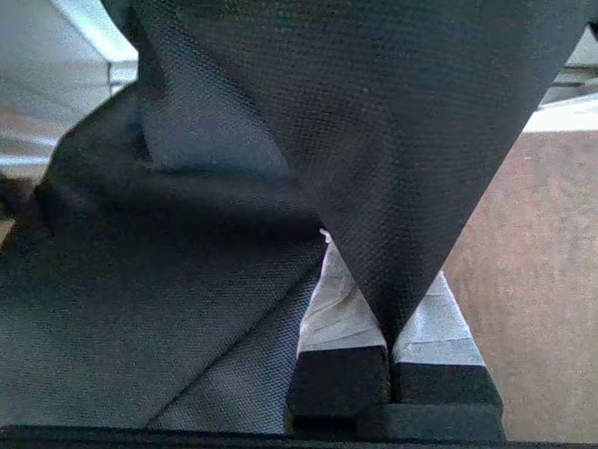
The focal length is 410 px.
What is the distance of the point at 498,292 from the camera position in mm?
785

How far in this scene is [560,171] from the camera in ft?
2.634

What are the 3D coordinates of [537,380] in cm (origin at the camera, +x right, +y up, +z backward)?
(51.1, -33.3, -81.3)

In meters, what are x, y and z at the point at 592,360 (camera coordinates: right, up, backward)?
(0.662, -0.307, -0.843)

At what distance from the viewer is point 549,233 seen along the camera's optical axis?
0.805m

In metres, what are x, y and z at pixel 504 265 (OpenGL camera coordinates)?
(0.418, -0.083, -0.785)

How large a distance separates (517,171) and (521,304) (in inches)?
10.88

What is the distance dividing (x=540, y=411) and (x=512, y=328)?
204mm

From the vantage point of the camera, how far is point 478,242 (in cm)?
76.8

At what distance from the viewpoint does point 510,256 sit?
2.582 feet

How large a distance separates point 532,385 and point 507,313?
17.5 cm

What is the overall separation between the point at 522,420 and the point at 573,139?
1.989 ft

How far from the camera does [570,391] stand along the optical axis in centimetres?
83.3

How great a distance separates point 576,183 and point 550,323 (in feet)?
1.007

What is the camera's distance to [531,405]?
811mm

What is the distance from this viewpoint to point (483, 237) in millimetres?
771

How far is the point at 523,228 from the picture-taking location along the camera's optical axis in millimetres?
790
